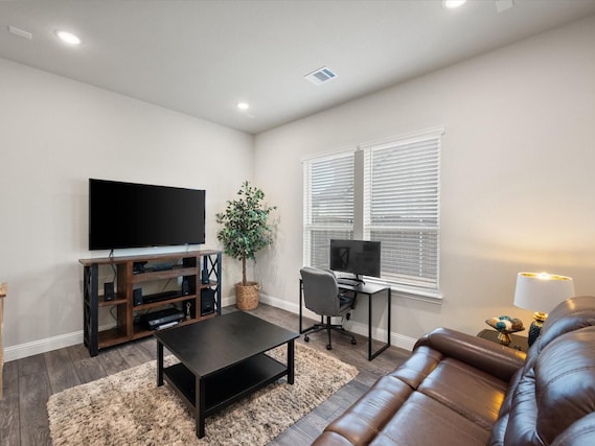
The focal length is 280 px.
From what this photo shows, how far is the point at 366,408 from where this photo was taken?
132 centimetres

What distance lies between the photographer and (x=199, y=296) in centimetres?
358

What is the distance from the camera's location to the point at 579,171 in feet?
7.11

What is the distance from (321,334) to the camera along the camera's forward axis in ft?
11.1

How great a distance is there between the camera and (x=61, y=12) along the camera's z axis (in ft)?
6.55

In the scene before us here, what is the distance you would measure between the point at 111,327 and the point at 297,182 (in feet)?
10.00

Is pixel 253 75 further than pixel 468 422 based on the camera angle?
Yes

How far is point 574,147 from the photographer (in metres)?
2.18

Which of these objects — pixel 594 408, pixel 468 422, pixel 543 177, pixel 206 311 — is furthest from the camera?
pixel 206 311

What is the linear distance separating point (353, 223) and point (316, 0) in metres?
2.28

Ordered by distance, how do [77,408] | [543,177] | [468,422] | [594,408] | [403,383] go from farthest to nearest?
[543,177], [77,408], [403,383], [468,422], [594,408]

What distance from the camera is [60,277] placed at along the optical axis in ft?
9.52

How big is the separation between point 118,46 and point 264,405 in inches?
126

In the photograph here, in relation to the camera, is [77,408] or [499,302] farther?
[499,302]

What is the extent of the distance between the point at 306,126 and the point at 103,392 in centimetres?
372

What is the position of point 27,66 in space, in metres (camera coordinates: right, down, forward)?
(-2.70, -1.57, 2.69)

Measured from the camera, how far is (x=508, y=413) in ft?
3.86

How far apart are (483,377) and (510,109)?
7.15 feet

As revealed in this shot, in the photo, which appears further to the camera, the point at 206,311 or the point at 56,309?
the point at 206,311

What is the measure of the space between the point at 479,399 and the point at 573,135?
6.91ft

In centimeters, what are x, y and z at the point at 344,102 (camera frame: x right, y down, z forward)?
(60, -155, 357)

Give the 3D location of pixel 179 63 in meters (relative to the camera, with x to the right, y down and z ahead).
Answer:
(-1.15, -1.55, 2.66)

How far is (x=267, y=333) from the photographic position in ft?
7.52
